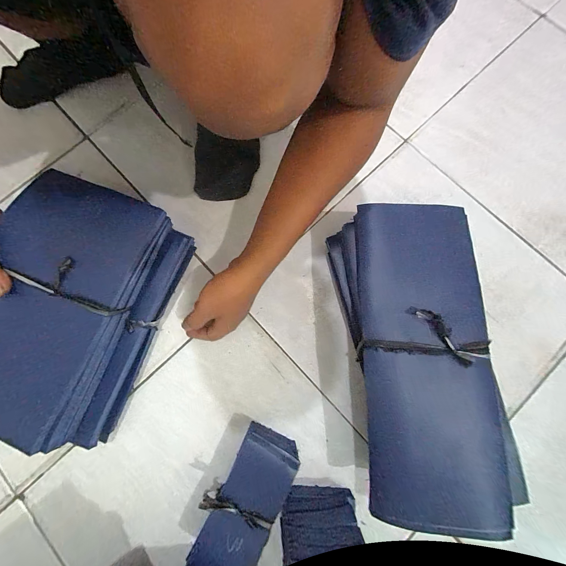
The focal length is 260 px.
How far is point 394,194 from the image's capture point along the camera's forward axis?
0.43 meters

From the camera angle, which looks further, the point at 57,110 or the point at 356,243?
the point at 57,110

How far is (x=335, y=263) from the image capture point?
0.38m

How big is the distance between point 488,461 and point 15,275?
0.56 metres

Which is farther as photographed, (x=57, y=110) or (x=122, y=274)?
(x=57, y=110)

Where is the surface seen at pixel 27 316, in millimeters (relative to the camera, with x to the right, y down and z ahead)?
(-307, 40, 311)

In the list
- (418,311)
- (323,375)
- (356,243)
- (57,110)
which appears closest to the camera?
(418,311)

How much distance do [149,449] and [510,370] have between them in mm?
550

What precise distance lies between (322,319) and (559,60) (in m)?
0.79

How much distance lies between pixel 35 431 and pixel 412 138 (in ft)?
2.21

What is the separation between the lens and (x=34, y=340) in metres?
0.31

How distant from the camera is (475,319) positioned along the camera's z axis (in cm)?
29.3

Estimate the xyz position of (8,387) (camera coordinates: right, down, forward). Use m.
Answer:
(-0.317, 0.121, 0.298)

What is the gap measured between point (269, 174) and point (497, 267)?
417 millimetres

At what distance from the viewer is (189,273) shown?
16.21 inches

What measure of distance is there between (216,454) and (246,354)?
14.0 cm

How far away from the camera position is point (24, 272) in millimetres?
307

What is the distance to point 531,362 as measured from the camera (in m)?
0.39

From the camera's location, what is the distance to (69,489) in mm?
352

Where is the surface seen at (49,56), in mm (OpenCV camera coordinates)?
(-405, -394, 450)

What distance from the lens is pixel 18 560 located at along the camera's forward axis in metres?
0.34

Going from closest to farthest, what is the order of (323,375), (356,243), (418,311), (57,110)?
(418,311)
(356,243)
(323,375)
(57,110)

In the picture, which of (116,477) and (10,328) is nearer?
(10,328)
